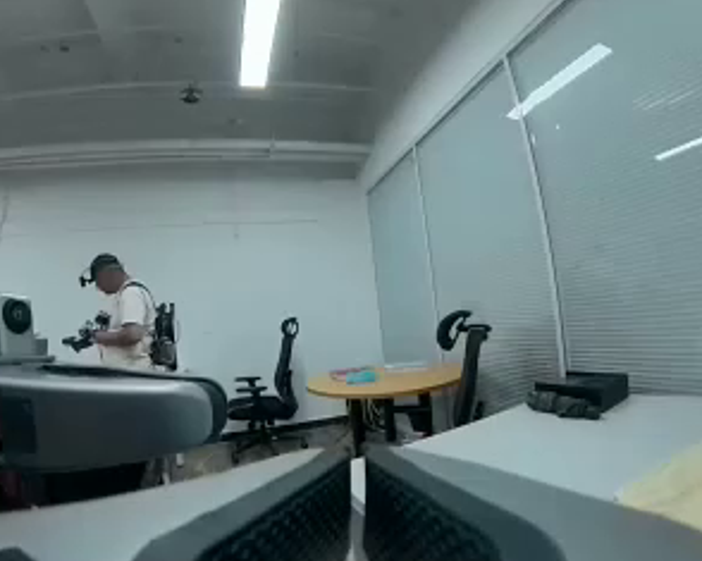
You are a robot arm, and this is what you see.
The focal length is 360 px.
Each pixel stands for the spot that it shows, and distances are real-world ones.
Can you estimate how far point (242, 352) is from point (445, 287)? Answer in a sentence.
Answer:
The estimated distance from point (242, 352) to point (445, 287) is 1.86m.
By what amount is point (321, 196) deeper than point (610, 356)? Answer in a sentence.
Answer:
Subtracting the depth of point (610, 356) from that of point (321, 196) gives 2.30m.
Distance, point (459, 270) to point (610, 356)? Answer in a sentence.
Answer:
distance from point (459, 270) to point (610, 356) is roughly 1.07m
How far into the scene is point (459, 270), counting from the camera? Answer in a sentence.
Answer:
The range from the camera to point (459, 270) is 2.16m.
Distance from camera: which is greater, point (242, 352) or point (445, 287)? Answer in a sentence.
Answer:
When point (242, 352) and point (445, 287) are compared by camera distance, the farther is point (242, 352).
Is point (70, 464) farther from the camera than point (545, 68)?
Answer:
No
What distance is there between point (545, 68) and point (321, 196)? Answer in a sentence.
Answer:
Measured in 3D, the distance from point (545, 68) to point (321, 196) is 2.47m.
